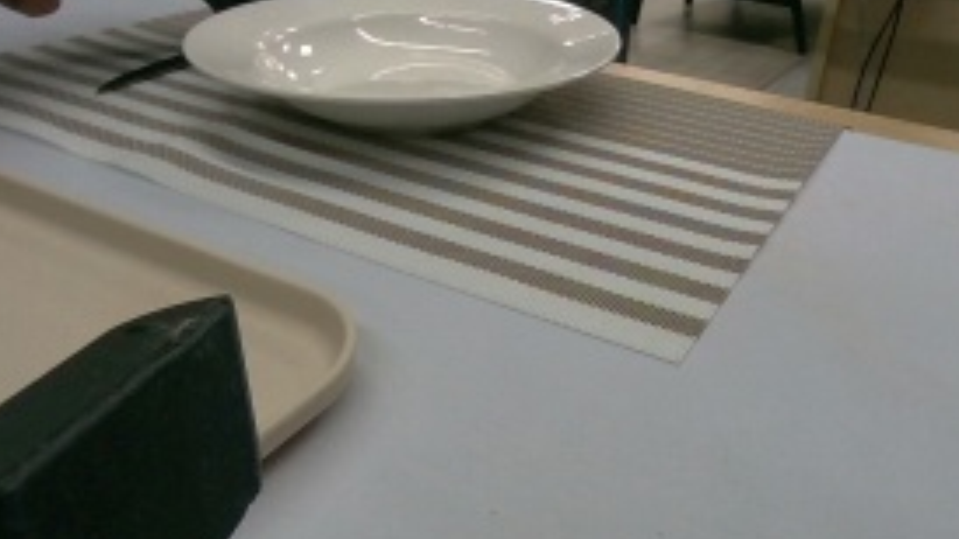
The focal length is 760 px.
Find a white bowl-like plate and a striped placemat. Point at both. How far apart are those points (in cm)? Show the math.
White bowl-like plate: pixel (386, 57), depth ~ 43.7 cm
Striped placemat: pixel (593, 211), depth ~ 30.5 cm
Offset in the image plane ~ 16.0 cm
Depth offset = 43.7 - 30.5 = 13.2 cm
Total distance = sqrt(offset in the image plane**2 + depth offset**2) = sqrt(16.0**2 + 13.2**2) = 20.7 cm
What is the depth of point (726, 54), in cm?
299.0
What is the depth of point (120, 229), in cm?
25.9
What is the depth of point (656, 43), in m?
3.077
